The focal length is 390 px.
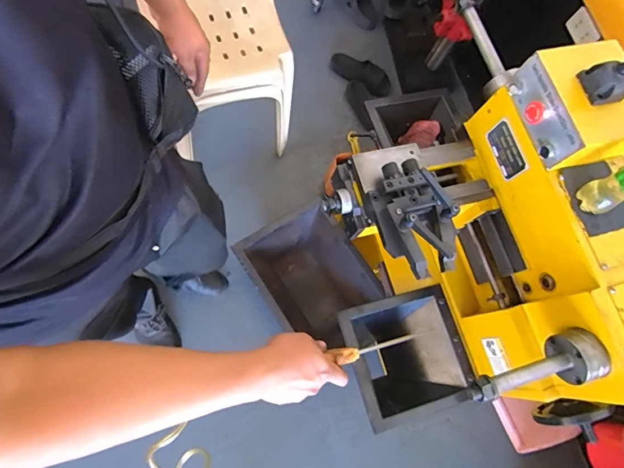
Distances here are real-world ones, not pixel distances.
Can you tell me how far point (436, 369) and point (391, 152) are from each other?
58.1 cm

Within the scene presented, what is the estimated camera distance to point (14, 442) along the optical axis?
0.26m

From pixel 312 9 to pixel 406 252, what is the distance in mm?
1389

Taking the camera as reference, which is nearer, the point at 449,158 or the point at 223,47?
the point at 449,158

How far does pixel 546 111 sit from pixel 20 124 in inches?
30.38

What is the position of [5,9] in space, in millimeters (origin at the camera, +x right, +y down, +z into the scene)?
(-153, -112, 193)

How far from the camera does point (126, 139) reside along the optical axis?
37.2cm

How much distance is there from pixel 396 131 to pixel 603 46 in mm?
602

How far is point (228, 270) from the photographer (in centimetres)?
132.3

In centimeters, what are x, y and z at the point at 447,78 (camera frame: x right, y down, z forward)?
(56.3, -64.8, 166.0)

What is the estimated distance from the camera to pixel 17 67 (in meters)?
0.22

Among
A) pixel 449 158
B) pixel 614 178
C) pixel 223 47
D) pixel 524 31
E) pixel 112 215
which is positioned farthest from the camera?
pixel 524 31

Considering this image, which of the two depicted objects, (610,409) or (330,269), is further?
(330,269)

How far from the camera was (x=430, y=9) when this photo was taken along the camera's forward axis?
1.76 m

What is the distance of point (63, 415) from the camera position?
29.3 centimetres

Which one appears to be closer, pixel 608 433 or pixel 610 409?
pixel 610 409

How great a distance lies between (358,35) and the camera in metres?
1.65

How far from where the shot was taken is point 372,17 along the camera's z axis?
1648 mm

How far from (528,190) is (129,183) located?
0.74 metres

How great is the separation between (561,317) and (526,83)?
1.437 ft

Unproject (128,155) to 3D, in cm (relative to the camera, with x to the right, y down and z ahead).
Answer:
(-17.6, -7.5, 37.4)

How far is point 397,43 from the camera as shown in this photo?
1.65 metres

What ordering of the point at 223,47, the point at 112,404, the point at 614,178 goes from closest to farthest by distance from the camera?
the point at 112,404 → the point at 614,178 → the point at 223,47
